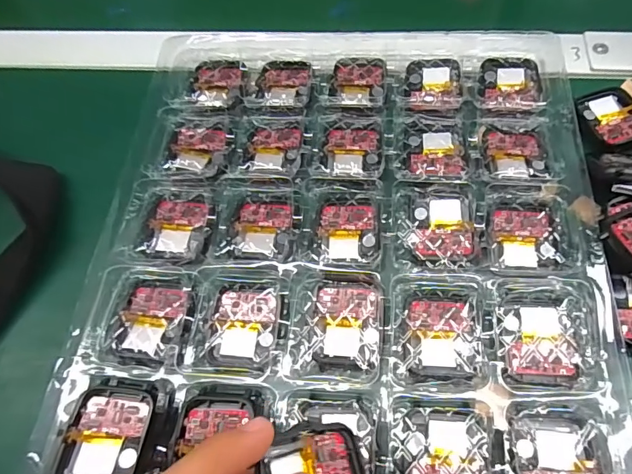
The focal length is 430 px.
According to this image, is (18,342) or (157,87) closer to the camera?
(18,342)

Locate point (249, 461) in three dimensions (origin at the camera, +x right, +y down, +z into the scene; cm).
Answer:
(-2.2, 7.7, 15.0)

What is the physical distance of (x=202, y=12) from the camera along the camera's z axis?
0.991 m

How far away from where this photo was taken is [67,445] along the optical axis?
0.200 metres

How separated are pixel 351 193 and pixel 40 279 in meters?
0.187

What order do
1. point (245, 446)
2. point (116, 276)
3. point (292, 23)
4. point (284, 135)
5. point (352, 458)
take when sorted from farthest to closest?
point (292, 23) > point (284, 135) > point (116, 276) > point (352, 458) > point (245, 446)

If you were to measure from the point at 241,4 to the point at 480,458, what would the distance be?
1034 mm

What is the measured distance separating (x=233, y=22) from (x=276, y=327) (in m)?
0.966

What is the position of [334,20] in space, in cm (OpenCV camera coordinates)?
(4.9, -52.3, 102.0)

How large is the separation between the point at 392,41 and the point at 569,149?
0.134 meters

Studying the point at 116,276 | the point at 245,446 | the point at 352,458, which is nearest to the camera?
the point at 245,446

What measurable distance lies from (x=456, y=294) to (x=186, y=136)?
194 millimetres

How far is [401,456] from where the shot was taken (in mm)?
185

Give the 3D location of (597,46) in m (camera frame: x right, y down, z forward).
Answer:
(0.197, -0.133, 0.281)

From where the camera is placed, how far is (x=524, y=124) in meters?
0.249

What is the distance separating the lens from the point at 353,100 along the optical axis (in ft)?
0.893

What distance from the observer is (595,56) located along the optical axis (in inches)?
11.11

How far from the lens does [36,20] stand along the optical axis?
127.5 cm

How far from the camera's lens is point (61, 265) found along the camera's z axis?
0.878ft

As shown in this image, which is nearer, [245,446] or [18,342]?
[245,446]

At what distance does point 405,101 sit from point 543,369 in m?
0.174

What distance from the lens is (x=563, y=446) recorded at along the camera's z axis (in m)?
0.183

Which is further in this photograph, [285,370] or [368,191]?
[368,191]
